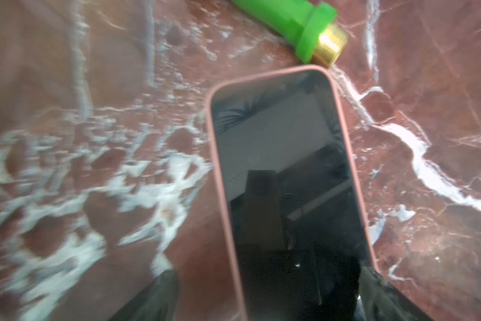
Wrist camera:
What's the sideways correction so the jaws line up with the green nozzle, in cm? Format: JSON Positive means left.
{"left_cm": -1.9}
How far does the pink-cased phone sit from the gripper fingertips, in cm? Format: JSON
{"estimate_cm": 2.5}
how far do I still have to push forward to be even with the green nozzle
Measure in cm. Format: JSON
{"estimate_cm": 6.0}
